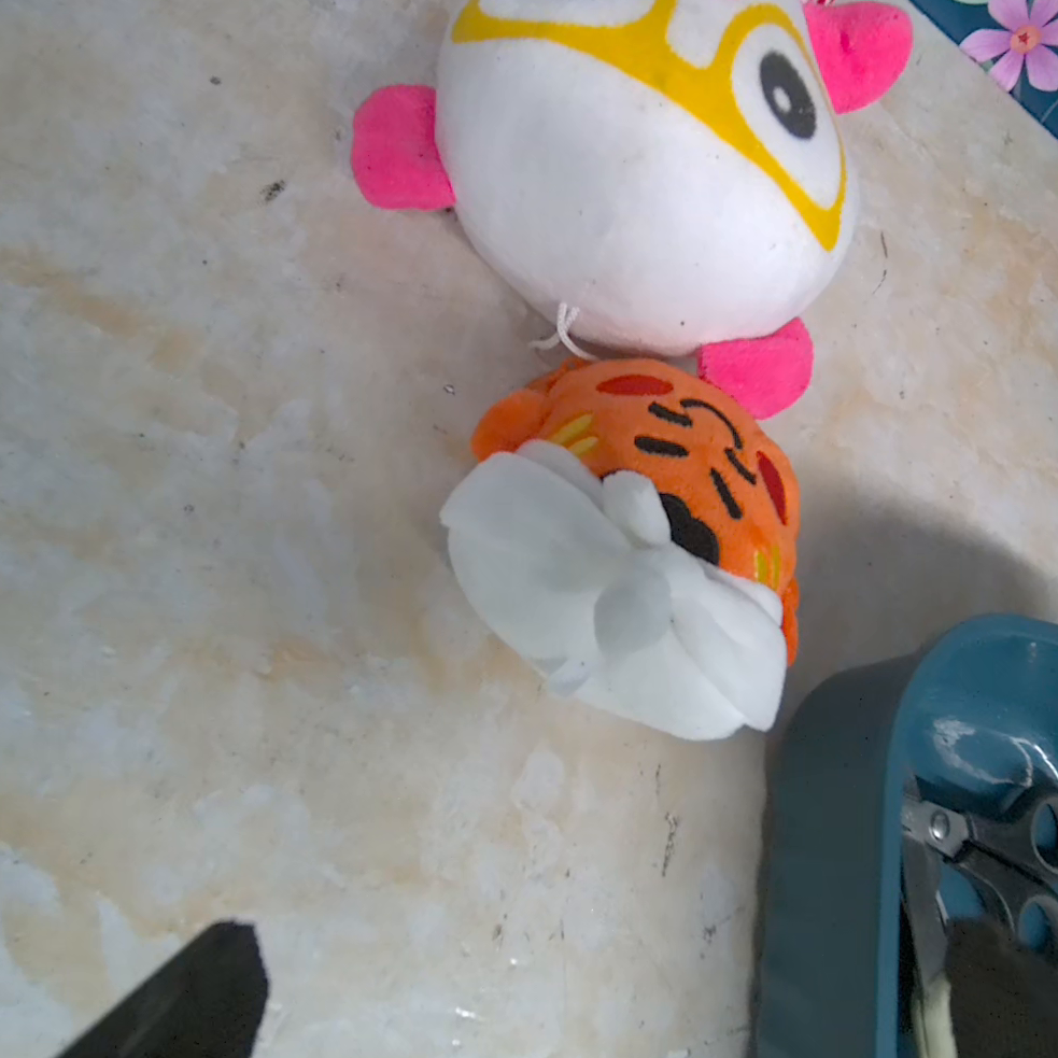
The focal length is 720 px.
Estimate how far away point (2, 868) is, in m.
0.155
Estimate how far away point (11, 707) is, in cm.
16.1
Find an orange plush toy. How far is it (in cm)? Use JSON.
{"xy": [624, 513], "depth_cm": 16.0}
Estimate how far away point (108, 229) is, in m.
0.188
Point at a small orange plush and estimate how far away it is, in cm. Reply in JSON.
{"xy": [632, 415], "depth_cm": 18.1}
